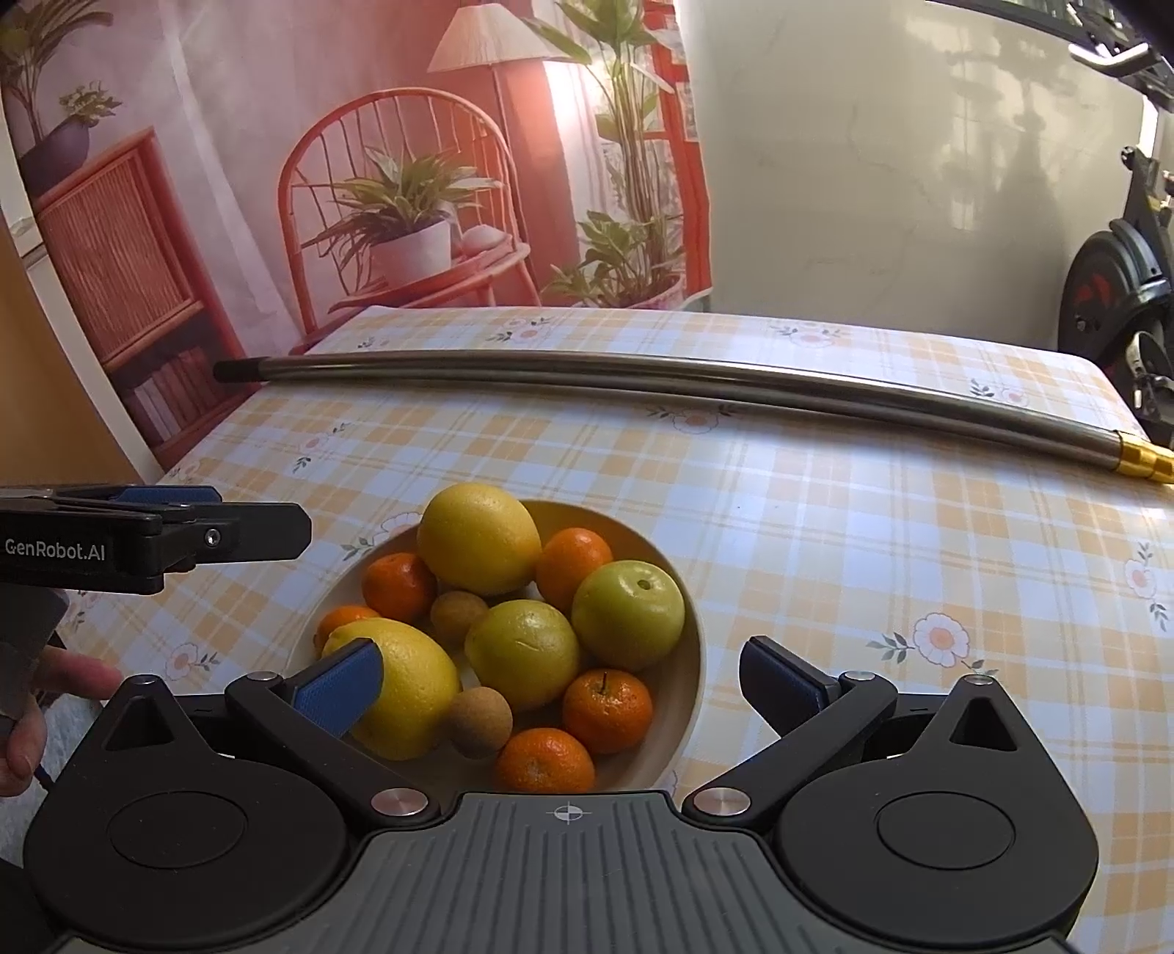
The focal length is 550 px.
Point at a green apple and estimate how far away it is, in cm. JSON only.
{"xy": [629, 607], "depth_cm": 21.0}
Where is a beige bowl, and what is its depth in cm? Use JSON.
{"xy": [674, 684], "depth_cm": 20.7}
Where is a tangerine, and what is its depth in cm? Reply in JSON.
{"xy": [540, 759], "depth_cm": 17.8}
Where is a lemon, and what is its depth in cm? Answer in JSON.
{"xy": [422, 680], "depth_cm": 19.8}
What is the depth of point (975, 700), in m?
0.068
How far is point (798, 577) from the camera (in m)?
0.255
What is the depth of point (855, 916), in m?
0.036
